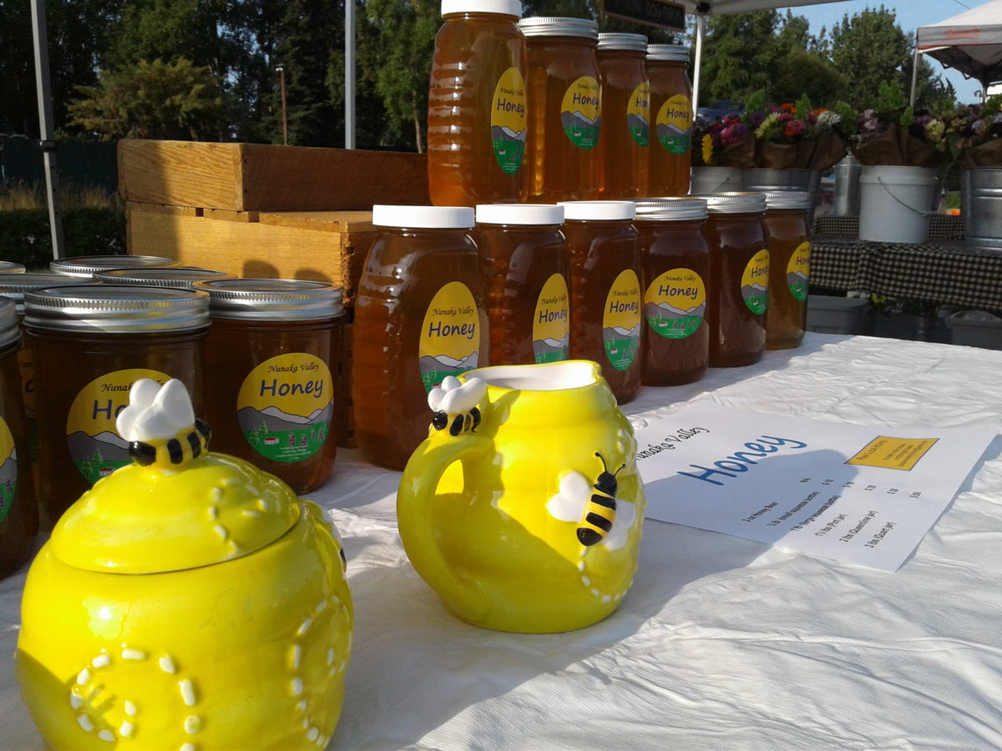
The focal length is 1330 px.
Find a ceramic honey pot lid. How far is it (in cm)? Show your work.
Pixel: (171, 496)
Edge pixels: (57, 522), (284, 482)
Span in the image = sqrt((284 - 57)**2 + (522 - 482)**2) = 230 px
Actual span ~ 8.9 cm
Distance from the camera = focal length * actual span / span in the image = 1330 * 8.9 / 230 = 51.5 cm
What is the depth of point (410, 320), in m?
0.813
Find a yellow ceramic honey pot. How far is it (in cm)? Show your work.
Pixel: (525, 499)
Edge pixels: (523, 366), (525, 631)
Span in the image = sqrt((525 - 523)**2 + (631 - 366)**2) = 265 px
Actual span ~ 12.2 cm
Distance from the camera = focal length * actual span / span in the image = 1330 * 12.2 / 265 = 61.2 cm
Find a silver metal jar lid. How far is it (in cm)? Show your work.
Pixel: (114, 309)
Edge pixels: (24, 309), (206, 310)
Span in the image = sqrt((206 - 24)**2 + (310 - 309)**2) = 182 px
Actual span ~ 9.3 cm
Distance from the camera = focal length * actual span / span in the image = 1330 * 9.3 / 182 = 68.0 cm
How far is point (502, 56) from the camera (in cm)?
92.8
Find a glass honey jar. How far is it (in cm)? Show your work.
Pixel: (414, 325)
Edge pixels: (384, 465), (440, 206)
Span in the image = sqrt((440 - 384)**2 + (465 - 206)**2) = 265 px
Actual span ~ 16.3 cm
Distance from the camera = focal length * actual span / span in the image = 1330 * 16.3 / 265 = 81.8 cm
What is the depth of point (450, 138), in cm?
93.9
